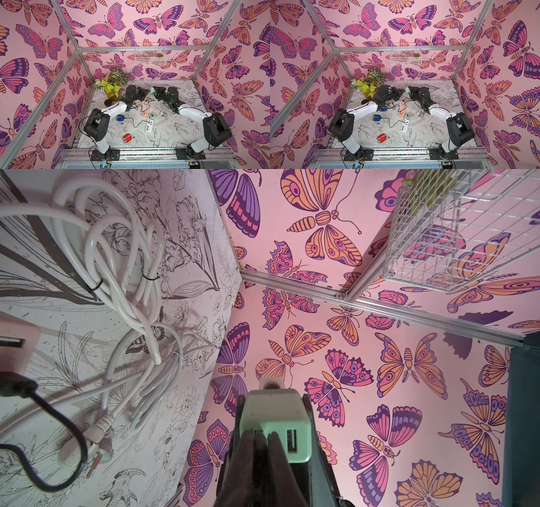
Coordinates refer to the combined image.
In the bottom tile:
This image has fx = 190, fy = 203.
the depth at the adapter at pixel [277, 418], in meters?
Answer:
Estimated at 0.107 m.
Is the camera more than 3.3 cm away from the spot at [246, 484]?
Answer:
yep
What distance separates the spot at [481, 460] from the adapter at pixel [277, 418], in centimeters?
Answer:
About 85.5 cm, straight-line.
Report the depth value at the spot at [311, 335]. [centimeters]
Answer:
68.6 cm.
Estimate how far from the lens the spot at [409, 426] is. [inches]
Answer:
The spot at [409, 426] sits about 23.7 in away.
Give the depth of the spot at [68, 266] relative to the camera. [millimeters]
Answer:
It's roughly 183 mm from the lens.
